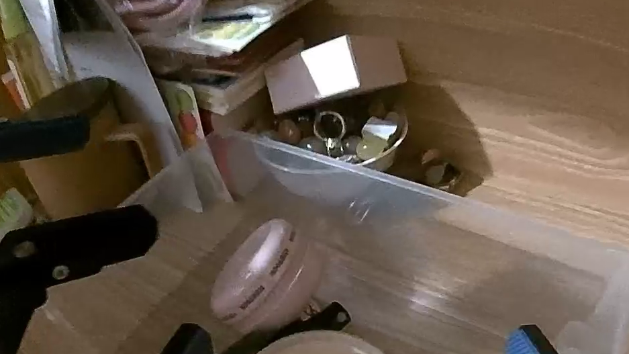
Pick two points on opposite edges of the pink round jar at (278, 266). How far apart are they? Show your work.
Real size: about 5.9 cm
Opposite edges: (235, 328), (303, 232)
Size in pixels = sqrt((303 - 235)^2 + (328 - 232)^2) = 118 px
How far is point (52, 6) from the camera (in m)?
0.16
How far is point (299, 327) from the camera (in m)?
0.20
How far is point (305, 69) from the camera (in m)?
0.25
